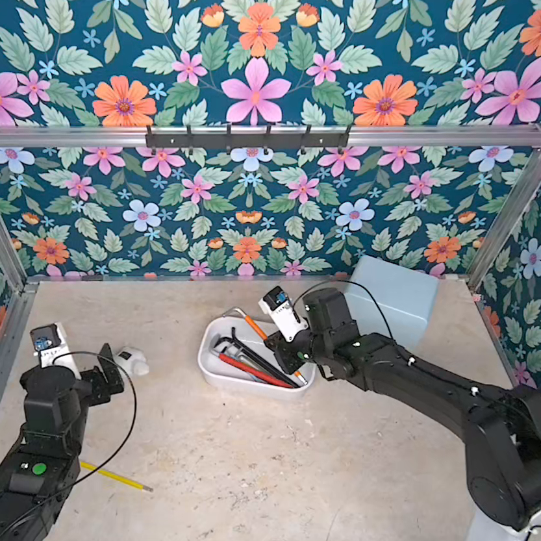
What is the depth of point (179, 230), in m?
1.156
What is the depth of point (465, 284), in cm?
122.8
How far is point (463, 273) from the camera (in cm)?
125.1
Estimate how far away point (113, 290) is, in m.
1.222
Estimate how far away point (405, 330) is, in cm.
94.1
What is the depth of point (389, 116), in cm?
93.6
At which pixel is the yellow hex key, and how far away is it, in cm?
(139, 486), 89.5 cm
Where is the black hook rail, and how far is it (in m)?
(243, 136), 0.936 m
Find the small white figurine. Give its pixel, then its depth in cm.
(132, 358), 102.8 cm
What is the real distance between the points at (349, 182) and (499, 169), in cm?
32.0
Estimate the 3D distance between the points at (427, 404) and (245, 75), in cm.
65.8
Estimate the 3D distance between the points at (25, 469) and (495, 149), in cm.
105.0
